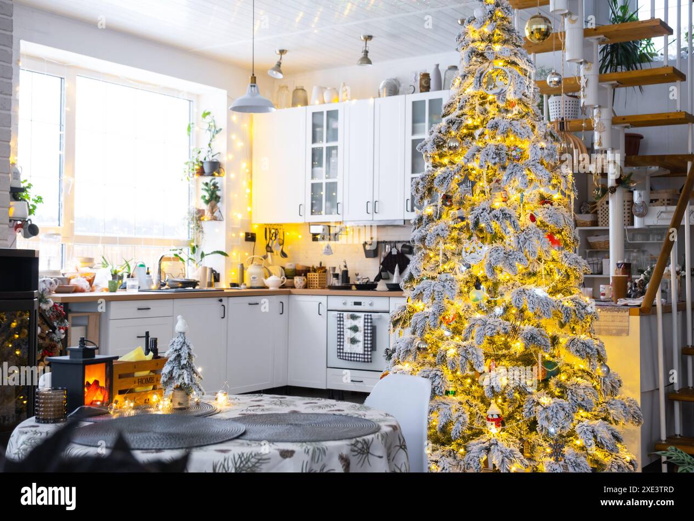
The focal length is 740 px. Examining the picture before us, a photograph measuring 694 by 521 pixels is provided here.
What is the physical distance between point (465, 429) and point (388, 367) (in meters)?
0.49

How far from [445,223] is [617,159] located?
67.1 inches

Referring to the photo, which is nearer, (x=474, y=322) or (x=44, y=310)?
(x=474, y=322)

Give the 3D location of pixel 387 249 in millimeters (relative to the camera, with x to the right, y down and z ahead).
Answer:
(352, -91, 6379)

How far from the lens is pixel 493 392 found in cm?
328

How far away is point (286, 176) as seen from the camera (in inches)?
260

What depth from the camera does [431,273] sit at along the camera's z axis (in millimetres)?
3537

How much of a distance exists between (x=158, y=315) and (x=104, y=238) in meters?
1.09

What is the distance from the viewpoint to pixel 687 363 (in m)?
4.32

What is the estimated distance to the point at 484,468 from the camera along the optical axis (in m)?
3.22

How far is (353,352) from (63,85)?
9.80ft

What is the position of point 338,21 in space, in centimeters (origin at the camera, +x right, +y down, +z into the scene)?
(-6, -176, 545)

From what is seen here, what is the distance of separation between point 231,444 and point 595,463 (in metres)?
2.13

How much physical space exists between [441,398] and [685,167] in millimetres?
2775

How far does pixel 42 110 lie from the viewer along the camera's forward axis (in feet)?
17.7

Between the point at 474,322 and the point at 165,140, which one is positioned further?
the point at 165,140

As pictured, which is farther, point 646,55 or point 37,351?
point 646,55

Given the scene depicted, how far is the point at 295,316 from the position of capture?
6.20m

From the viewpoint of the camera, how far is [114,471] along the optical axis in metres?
1.17

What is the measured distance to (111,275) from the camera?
18.3 feet

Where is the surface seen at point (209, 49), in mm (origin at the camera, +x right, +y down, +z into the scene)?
(-1137, -1748, 6141)
